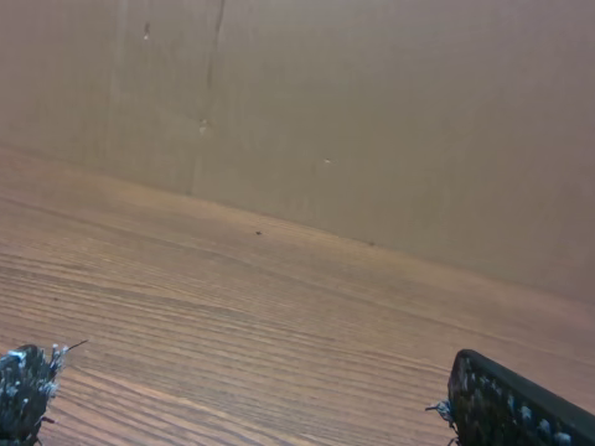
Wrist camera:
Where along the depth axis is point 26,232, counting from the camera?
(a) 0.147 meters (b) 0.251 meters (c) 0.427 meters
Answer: c
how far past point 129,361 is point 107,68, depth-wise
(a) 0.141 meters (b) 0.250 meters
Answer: b
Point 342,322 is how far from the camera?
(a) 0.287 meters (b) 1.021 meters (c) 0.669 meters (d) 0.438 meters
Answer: d
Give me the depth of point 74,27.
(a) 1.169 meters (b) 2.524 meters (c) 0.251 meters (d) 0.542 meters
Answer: d
